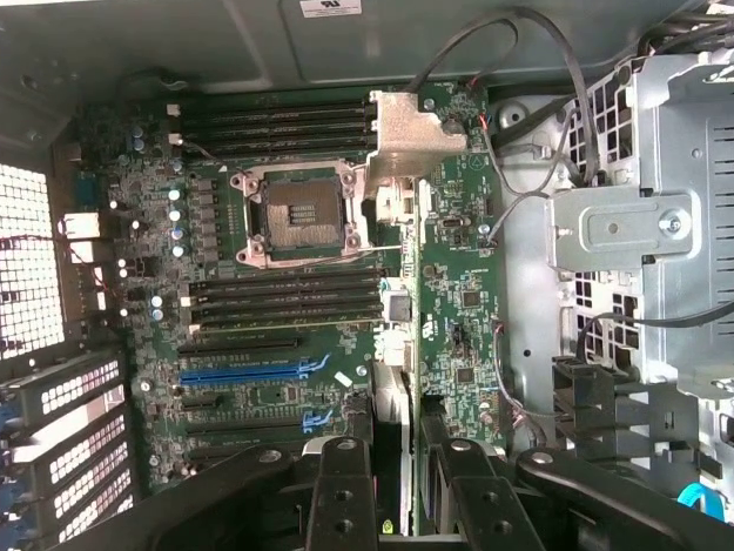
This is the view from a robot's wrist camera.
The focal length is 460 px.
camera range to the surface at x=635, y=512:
3.2 inches
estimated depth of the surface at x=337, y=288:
13.6 inches
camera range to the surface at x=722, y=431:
10.4 inches
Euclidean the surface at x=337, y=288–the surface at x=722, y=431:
10.0 inches
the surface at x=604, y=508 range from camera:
3.4 inches
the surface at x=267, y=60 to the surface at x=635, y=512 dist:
11.8 inches
